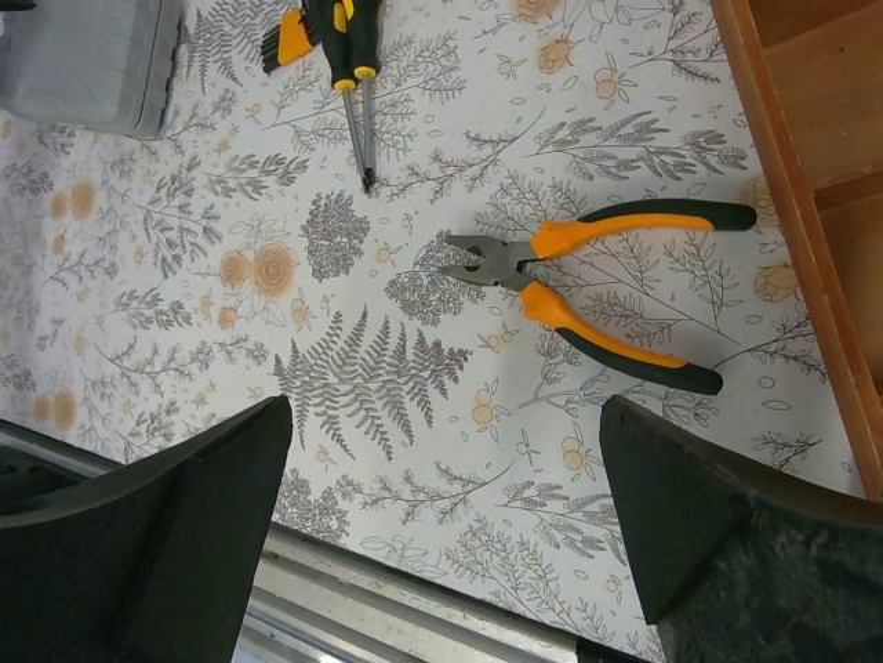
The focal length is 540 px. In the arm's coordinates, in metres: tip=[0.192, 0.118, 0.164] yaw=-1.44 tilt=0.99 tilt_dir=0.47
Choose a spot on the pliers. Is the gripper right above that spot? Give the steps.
Pliers: pixel (501, 258)
Going straight down, the gripper lands at: (584, 380)
Offset right in the image: about -0.041 m
Offset up in the image: about 0.066 m
Image right, in the arm's axes = (cos(yaw), sin(yaw)) = (cos(-1.44), sin(-1.44)) = (0.130, -0.991)
Image up, in the arm's axes = (-sin(yaw), cos(yaw)) = (0.991, 0.130)
Move = offset right * image right + offset up * image up = -0.041 * (0.130, -0.991) + 0.066 * (0.991, 0.130) = (0.060, 0.049) m
New position = tip + move = (0.192, 0.118) + (0.060, 0.049) = (0.252, 0.167) m
Distance to move = sqrt(0.060^2 + 0.049^2) = 0.077 m
Lined up (within 0.02 m)? 0.077 >= 0.02, so no
